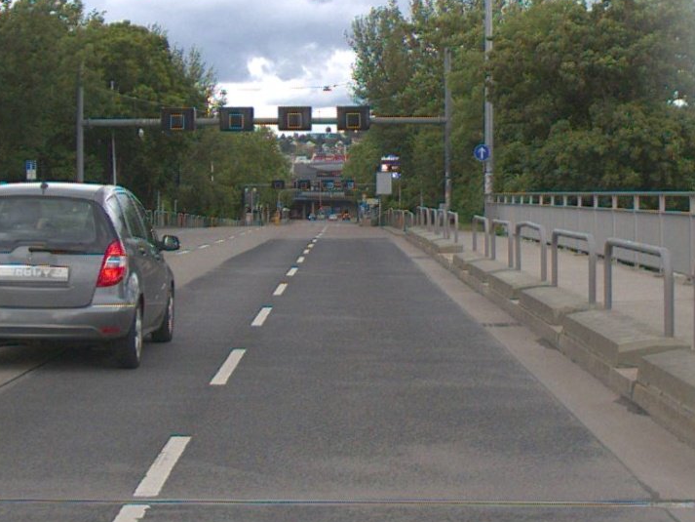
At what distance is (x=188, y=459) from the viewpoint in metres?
9.19

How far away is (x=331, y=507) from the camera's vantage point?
784 cm

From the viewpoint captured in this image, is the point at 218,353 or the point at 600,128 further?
the point at 600,128

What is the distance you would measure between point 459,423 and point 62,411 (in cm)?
279

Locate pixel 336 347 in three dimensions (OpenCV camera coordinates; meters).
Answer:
(-0.10, 0.84, 16.04)

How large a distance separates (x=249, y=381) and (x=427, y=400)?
5.63 feet

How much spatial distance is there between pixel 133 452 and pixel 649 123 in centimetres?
4179

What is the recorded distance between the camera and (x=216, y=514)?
7.75 m

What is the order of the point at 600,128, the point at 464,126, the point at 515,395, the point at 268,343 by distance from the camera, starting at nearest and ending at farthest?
the point at 515,395 < the point at 268,343 < the point at 600,128 < the point at 464,126

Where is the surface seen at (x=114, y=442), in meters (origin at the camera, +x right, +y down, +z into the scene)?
(-1.44, 1.07, 9.81)

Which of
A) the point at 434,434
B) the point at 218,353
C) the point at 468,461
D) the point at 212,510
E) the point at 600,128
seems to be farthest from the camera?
the point at 600,128

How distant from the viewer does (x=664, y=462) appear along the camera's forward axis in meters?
9.07

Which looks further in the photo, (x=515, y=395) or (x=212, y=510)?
(x=515, y=395)

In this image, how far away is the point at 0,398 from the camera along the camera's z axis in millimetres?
11857

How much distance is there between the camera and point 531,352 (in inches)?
611

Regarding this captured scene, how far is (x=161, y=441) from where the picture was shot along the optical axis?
32.0ft

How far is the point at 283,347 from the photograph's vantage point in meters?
15.9

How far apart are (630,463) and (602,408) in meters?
2.20

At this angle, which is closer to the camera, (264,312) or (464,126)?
(264,312)

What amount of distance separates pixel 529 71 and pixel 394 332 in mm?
37710

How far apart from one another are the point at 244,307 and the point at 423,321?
3294mm

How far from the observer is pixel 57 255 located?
12845 mm

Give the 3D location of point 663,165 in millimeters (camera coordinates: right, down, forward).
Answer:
(9897, -2849, 48973)
